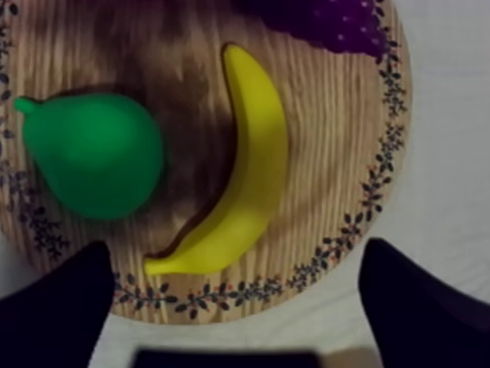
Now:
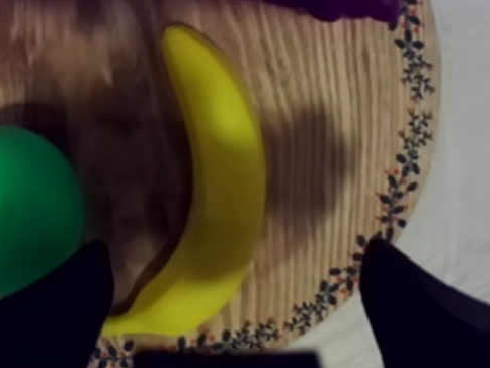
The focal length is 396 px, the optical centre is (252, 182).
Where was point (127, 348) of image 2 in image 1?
[162, 290]
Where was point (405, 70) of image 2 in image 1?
[385, 93]
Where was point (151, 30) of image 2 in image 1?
[214, 46]
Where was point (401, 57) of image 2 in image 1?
[383, 84]
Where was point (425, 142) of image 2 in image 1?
[398, 148]
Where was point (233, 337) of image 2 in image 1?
[246, 288]
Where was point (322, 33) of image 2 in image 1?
[328, 62]
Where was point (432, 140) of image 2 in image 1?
[403, 147]
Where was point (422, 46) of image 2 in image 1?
[399, 77]
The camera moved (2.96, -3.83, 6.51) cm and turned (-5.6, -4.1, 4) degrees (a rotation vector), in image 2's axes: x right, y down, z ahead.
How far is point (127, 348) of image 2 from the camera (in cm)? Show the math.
Match in image 1: (162, 290)
Lens distortion: too large to triangulate
Estimated depth ≈ 18.7 cm
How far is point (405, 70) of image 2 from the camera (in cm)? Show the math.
Match in image 1: (385, 93)
Lens distortion: too large to triangulate
Estimated depth ≈ 18.7 cm
